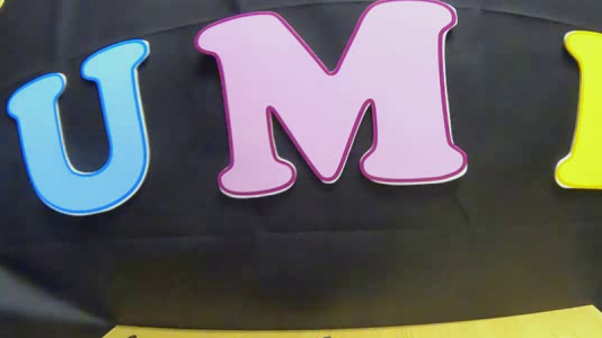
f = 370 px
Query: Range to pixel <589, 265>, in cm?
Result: The camera is 50.8 centimetres from pixel <589, 265>.
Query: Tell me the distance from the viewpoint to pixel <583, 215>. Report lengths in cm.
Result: That's 48.8 centimetres.
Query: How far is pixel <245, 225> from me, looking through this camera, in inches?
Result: The depth is 22.5 inches.
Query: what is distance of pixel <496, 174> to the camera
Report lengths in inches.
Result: Maybe 19.5 inches.
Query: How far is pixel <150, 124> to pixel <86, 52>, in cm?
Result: 20.5 centimetres or so.
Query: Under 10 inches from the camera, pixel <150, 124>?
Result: no
